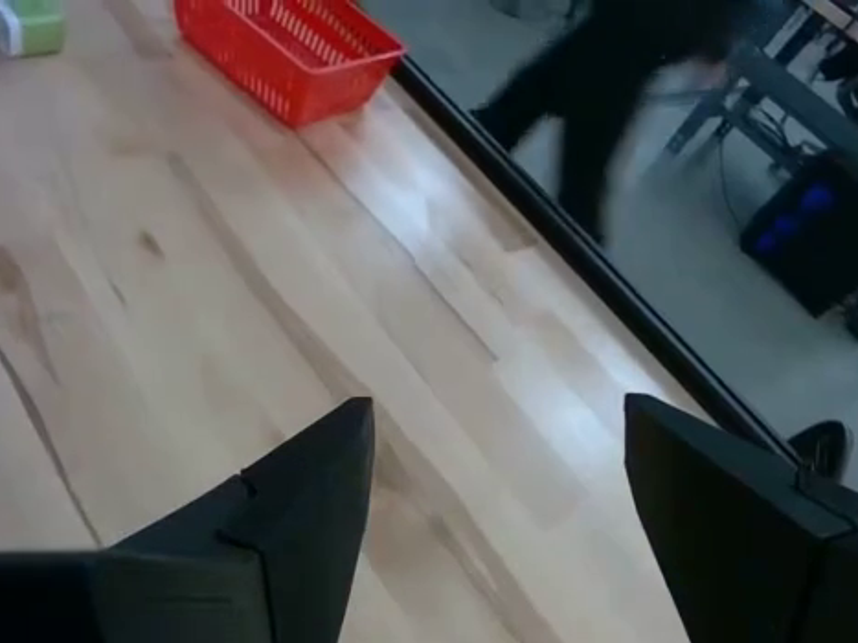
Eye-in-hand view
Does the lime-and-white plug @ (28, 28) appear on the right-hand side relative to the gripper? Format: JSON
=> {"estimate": false}
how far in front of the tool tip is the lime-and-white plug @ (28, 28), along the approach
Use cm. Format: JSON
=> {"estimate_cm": 30.4}
